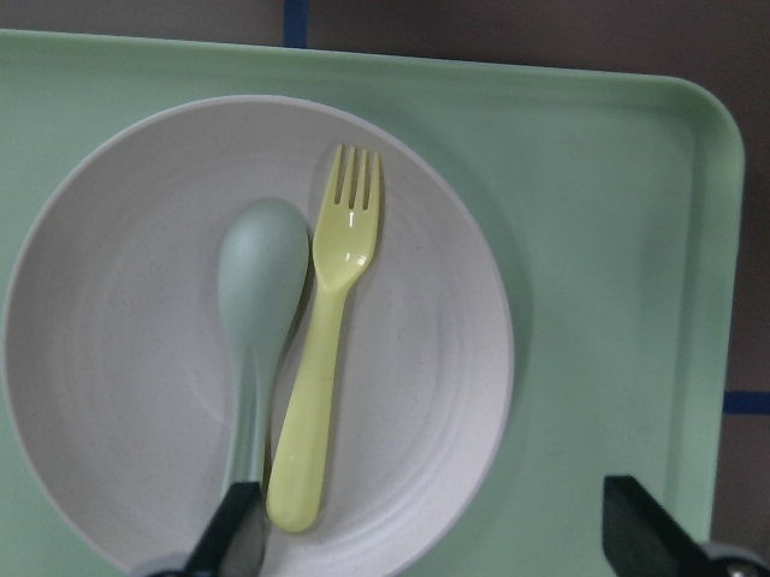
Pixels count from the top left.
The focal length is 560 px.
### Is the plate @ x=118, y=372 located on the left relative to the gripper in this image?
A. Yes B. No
A.

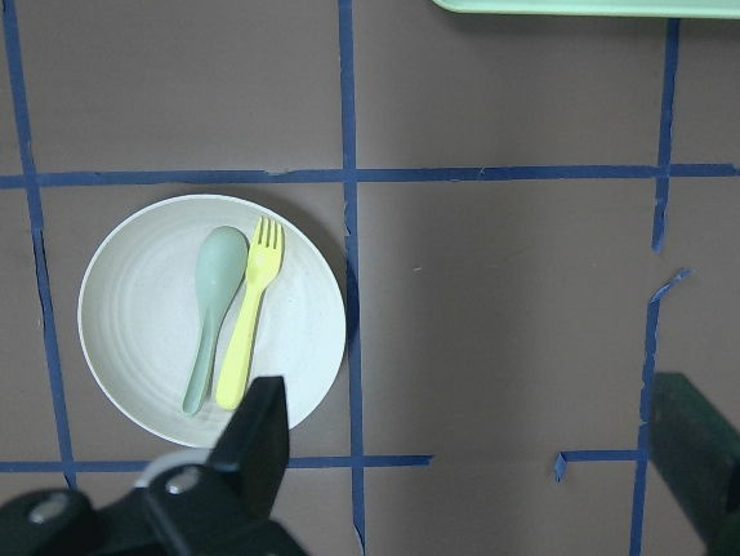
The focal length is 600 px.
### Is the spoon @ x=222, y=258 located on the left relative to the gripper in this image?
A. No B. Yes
B.

